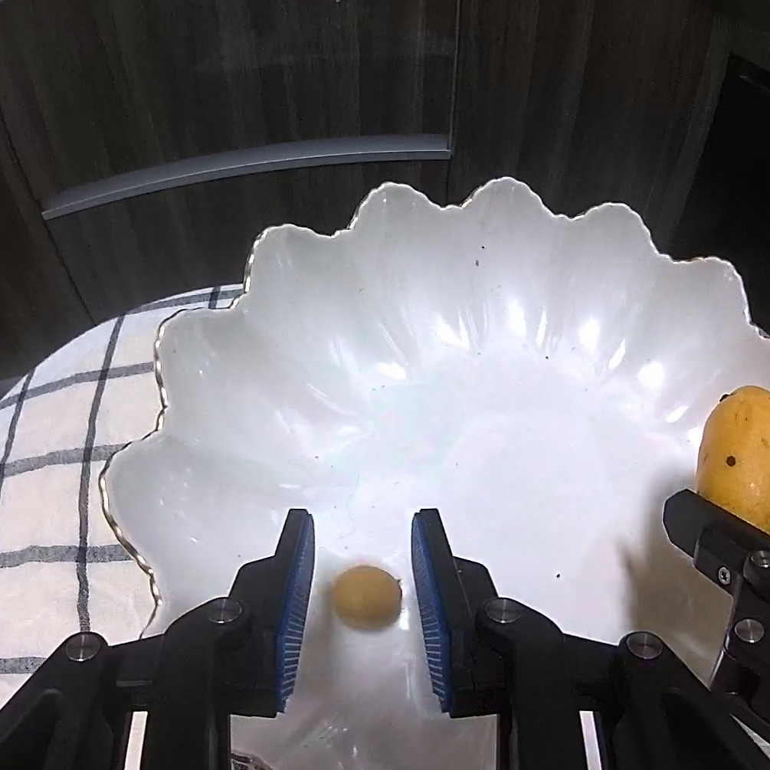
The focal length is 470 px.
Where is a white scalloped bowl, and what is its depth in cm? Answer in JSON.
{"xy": [497, 362], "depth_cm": 22.8}
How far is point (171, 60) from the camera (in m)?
0.412
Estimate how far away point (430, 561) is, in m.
0.094
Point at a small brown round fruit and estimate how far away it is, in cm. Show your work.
Location: (365, 593)
Endpoints: (332, 597), (401, 597)
Size in pixels = 401 - 332 = 69 px
Physical size ≈ 2.5 cm
Depth = focal length · physical size / size in pixels = 470 · 2.5 / 69 = 17.0 cm
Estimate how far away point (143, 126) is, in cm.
47.4
